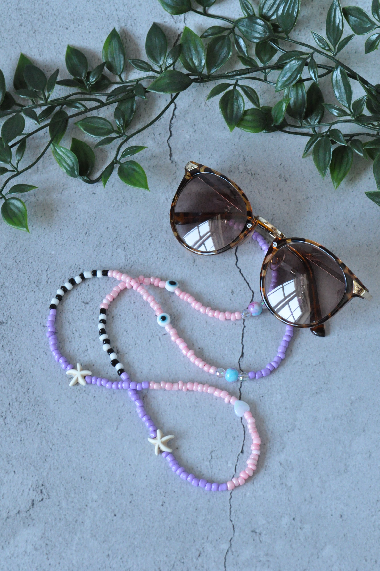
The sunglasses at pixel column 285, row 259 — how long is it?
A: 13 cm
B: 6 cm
A: 13 cm
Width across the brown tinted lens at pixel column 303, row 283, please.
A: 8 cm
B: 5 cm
B: 5 cm
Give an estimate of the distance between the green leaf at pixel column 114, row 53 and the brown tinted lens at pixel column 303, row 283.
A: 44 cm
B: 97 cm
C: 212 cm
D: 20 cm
D: 20 cm
